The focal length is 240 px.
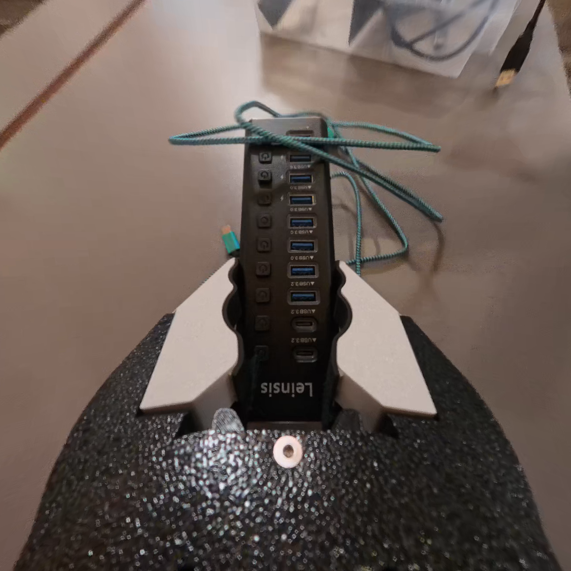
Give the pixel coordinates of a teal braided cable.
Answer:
(359, 169)

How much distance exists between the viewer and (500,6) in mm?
216

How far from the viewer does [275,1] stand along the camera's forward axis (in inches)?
11.49

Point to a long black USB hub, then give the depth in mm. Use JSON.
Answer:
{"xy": [285, 247], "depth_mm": 125}

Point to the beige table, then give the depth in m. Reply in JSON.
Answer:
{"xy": [108, 216], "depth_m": 0.221}

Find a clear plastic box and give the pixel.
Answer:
(401, 34)

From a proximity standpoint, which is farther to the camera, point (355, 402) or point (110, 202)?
point (110, 202)

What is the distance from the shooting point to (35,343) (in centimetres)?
17.8

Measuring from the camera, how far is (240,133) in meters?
0.26

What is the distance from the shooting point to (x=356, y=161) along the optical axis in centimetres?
22.7

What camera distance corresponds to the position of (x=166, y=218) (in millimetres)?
217

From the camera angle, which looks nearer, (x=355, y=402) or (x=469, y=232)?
(x=355, y=402)

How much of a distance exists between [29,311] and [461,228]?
1.151ft

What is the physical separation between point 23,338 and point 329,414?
229 mm

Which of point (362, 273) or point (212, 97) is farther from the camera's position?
point (212, 97)

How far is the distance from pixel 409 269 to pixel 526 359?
0.09 m

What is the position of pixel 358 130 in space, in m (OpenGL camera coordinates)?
(0.075, 0.159, -0.246)

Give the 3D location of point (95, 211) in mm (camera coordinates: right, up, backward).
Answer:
(-177, 69, -224)

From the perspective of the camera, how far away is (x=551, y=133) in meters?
0.23

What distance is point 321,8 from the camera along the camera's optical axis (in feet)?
0.90

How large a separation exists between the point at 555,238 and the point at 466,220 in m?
0.07

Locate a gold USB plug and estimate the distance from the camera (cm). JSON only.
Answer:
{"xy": [506, 77], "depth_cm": 25.0}
